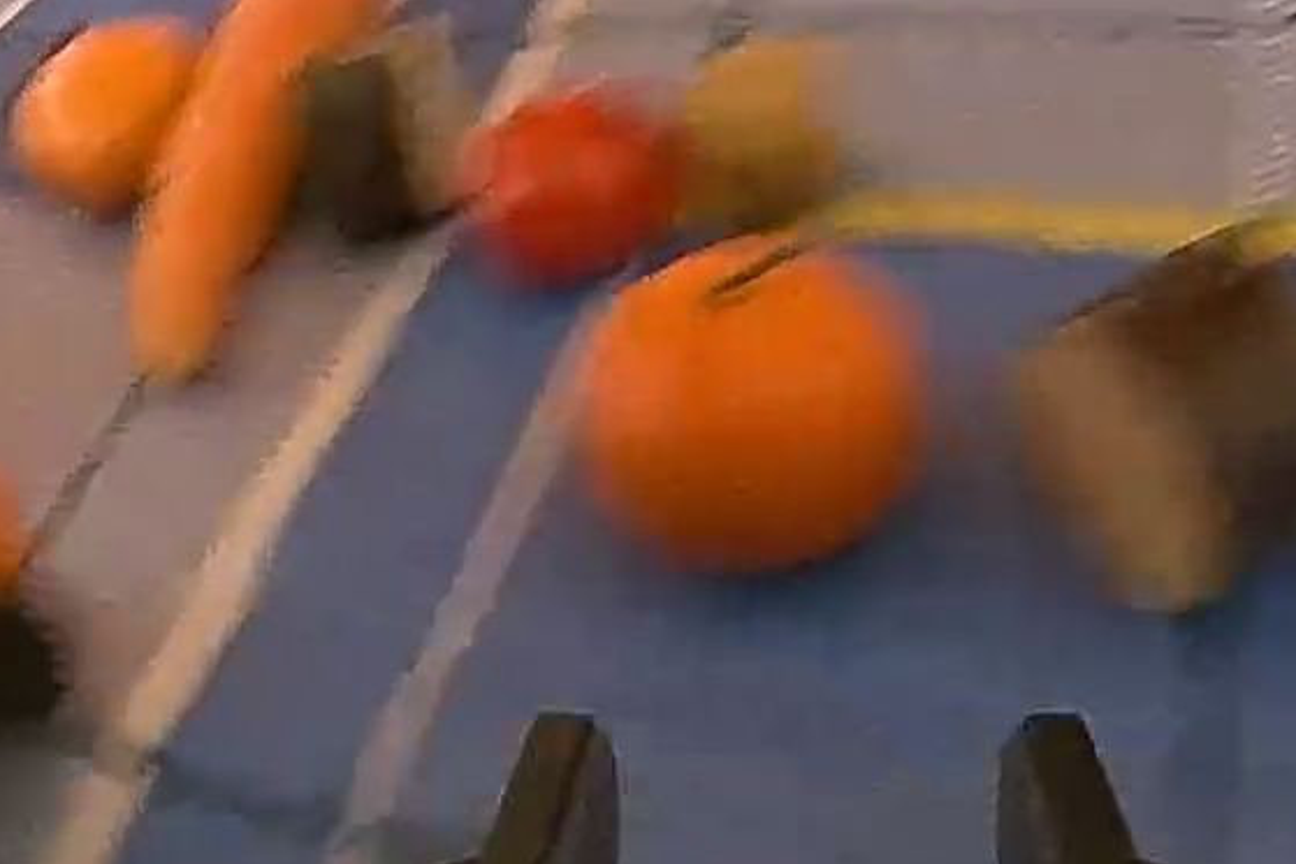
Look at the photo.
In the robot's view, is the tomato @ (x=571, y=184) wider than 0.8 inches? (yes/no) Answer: Yes.
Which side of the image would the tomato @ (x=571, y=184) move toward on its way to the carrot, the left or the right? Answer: Left.
